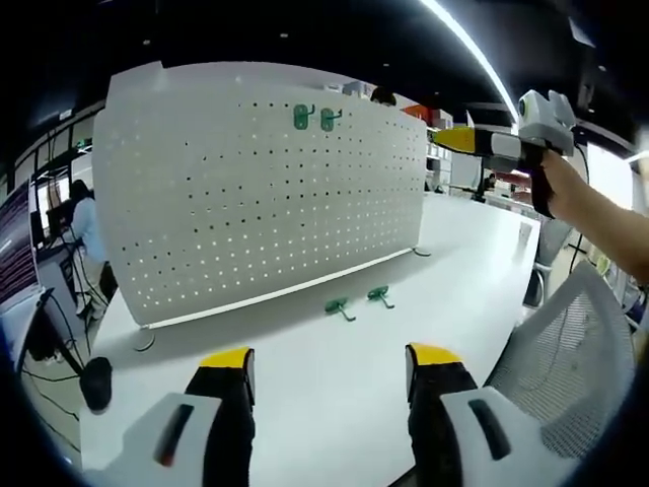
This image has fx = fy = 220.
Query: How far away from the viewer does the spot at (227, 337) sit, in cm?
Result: 28.5
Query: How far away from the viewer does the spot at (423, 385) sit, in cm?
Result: 6.8
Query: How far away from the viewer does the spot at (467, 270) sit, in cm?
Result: 47.0
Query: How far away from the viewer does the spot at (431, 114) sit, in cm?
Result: 363.5
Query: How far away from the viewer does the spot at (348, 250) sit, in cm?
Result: 45.5
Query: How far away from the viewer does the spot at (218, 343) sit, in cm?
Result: 27.0
